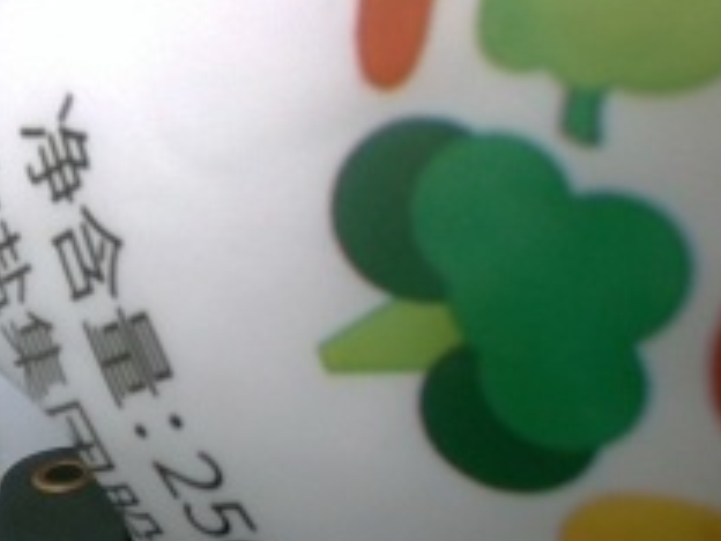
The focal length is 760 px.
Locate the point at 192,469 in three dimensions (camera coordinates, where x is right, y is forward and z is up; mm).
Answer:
(-15, 65, -18)

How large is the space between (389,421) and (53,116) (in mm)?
37

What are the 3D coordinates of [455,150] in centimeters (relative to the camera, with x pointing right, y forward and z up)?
(0.6, 4.9, 0.8)

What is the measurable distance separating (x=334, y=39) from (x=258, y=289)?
0.019 m

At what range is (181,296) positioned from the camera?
2.32 inches

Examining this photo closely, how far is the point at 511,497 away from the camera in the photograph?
5.5cm

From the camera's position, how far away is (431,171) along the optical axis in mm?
50

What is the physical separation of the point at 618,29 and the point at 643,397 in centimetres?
2.2

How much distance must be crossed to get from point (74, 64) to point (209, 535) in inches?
1.71

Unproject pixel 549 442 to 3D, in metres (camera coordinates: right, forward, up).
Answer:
(0.013, 0.052, -0.012)

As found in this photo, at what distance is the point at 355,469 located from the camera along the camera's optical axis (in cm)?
5.8

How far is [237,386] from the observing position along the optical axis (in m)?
0.060

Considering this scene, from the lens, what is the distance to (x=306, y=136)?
0.052 metres

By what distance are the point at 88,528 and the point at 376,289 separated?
0.046 meters

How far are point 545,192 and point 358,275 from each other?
1.4cm

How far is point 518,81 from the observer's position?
0.047 m

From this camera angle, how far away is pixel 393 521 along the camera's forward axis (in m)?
0.059

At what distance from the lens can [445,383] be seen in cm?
5.4
